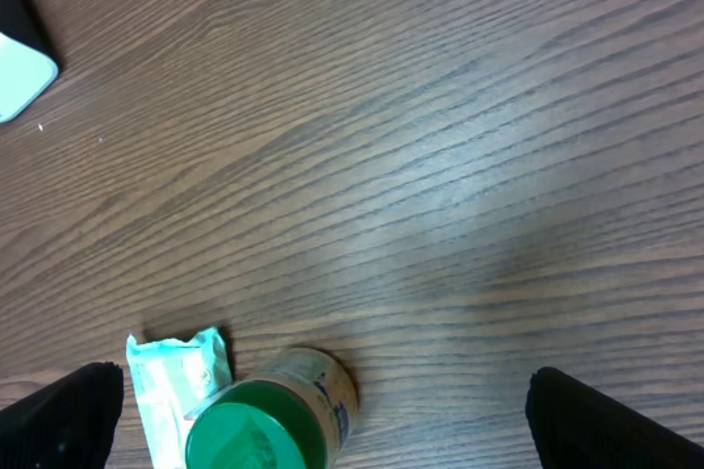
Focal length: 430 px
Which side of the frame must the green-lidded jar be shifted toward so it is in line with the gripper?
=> Right
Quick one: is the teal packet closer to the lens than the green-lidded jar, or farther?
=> Farther
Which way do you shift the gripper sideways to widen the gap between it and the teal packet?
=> Right
